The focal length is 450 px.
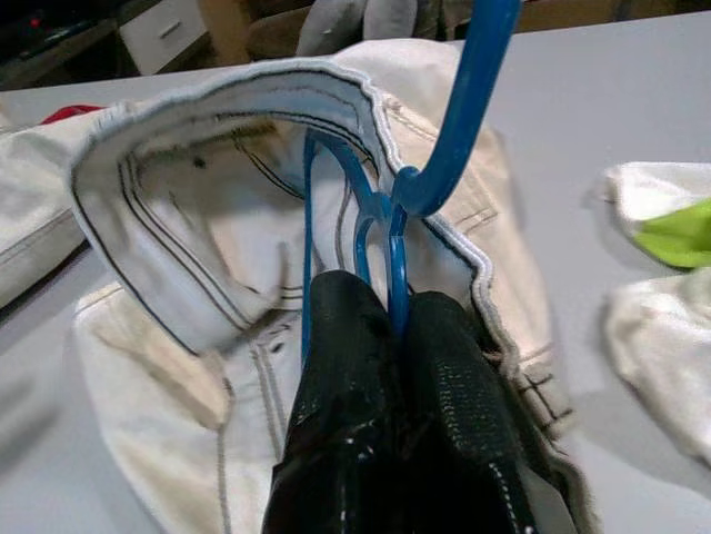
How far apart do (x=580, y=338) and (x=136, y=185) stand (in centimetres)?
22.3

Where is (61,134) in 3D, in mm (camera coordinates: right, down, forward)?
(-261, -115, 393)

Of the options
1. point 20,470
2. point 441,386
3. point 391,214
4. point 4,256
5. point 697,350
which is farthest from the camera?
point 4,256

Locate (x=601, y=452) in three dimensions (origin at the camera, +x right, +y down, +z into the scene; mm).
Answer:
(110, 84, 201)

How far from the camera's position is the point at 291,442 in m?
0.065

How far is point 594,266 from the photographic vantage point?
10.77 inches

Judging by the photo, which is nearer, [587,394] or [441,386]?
[441,386]

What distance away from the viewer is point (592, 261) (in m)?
0.276

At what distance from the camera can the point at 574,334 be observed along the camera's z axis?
241 millimetres

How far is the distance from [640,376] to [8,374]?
40.8cm

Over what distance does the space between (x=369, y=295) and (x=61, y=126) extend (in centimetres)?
43.1

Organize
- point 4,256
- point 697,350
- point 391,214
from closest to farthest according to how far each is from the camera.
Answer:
1. point 391,214
2. point 697,350
3. point 4,256

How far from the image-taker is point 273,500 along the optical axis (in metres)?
0.063

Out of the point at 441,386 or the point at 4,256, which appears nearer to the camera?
the point at 441,386

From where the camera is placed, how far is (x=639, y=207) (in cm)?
28.1

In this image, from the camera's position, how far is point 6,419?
29.7cm

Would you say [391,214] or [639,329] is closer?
[391,214]

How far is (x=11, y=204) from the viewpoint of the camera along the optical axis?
0.366 meters

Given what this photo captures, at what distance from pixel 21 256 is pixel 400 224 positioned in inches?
15.45

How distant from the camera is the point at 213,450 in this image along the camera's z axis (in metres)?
0.212

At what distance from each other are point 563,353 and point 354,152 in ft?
0.569

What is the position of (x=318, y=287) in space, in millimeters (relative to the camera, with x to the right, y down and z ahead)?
(-8, 5, 91)

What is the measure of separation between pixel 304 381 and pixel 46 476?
0.277 m
